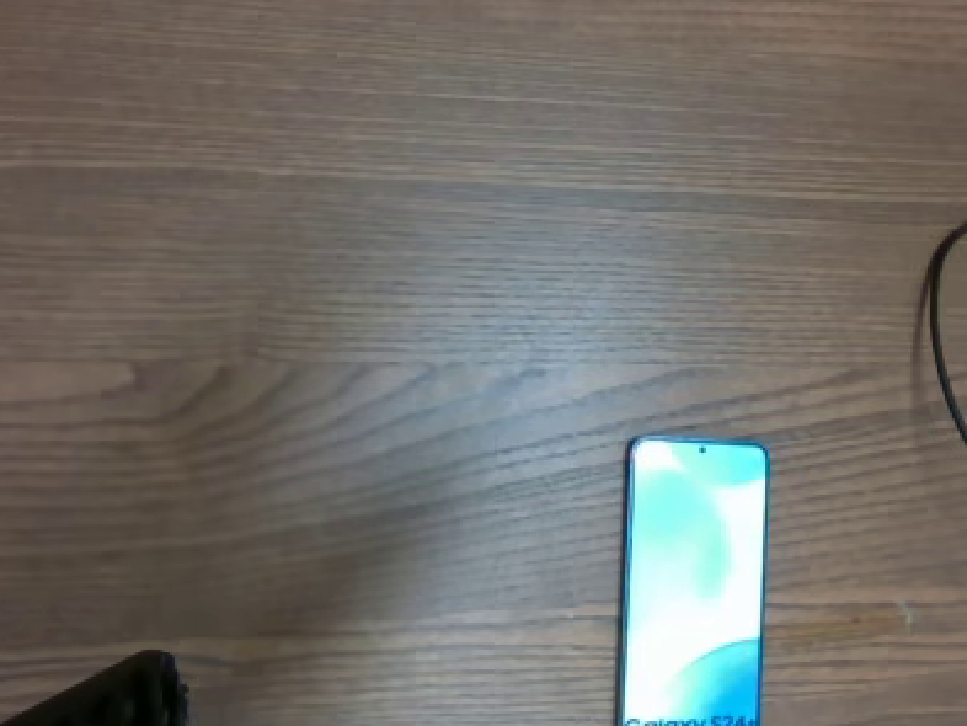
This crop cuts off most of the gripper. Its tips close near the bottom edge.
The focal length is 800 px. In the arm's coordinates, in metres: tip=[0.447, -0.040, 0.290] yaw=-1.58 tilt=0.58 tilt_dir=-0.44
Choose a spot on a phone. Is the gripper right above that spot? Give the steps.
Phone: pixel (697, 476)
Spot straight below the gripper: (410, 519)
Error right in the image ~ 0.143 m
Error up in the image ~ 0.021 m
Image right, in the arm's axes = (cos(yaw), sin(yaw)) = (cos(-1.58), sin(-1.58)) = (-0.009, -1.000)
Image up, in the arm's axes = (-sin(yaw), cos(yaw)) = (1.000, -0.009)
Move = error right * image right + error up * image up = 0.143 * (-0.009, -1.000) + 0.021 * (1.000, -0.009) = (0.020, -0.143) m
Goal = tip + move = (0.447, -0.040) + (0.020, -0.143) = (0.467, -0.183) m
Length of the move = sqrt(0.020**2 + (-0.143)**2) = 0.144 m
Lined up (within 0.02 m)? 0.144 >= 0.02, so no
